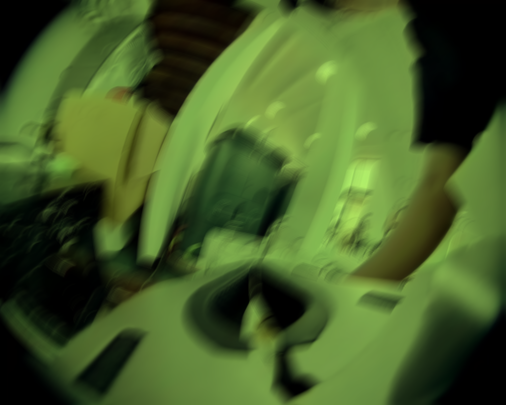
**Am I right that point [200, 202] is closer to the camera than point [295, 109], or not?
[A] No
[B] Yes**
[B]

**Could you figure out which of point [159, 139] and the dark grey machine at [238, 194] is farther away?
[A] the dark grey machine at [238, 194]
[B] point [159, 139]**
[A]

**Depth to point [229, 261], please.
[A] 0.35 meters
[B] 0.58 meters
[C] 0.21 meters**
[A]

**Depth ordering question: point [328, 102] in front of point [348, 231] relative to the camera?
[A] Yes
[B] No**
[A]

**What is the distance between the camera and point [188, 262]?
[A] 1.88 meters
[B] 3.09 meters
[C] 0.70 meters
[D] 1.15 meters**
[C]

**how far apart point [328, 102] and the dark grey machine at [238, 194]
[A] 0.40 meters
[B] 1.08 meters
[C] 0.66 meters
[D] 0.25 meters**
[B]

